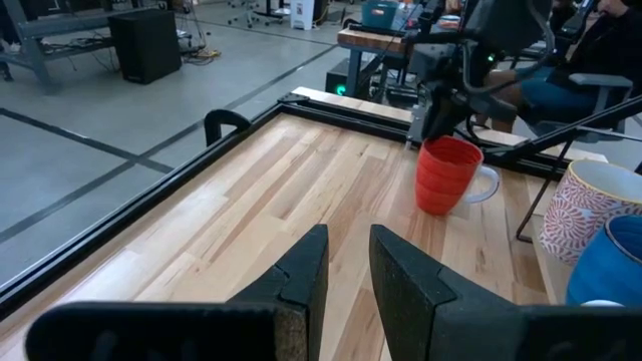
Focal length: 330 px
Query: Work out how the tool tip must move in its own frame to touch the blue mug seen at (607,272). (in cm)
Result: right 24.0 centimetres, down 11.5 centimetres and forward 14.4 centimetres
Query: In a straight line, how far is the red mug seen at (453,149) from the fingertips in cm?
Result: approx. 43.7 centimetres
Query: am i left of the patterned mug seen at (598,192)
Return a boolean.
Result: true
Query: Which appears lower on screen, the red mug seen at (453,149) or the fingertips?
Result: the fingertips
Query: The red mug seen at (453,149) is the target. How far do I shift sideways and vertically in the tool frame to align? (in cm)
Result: right 18.9 centimetres and down 6.6 centimetres
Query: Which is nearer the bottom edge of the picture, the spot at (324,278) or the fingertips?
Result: the spot at (324,278)
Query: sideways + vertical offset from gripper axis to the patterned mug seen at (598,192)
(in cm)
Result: right 27.4 centimetres and down 6.7 centimetres
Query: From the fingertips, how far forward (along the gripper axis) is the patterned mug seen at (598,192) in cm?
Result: approx. 21.4 centimetres
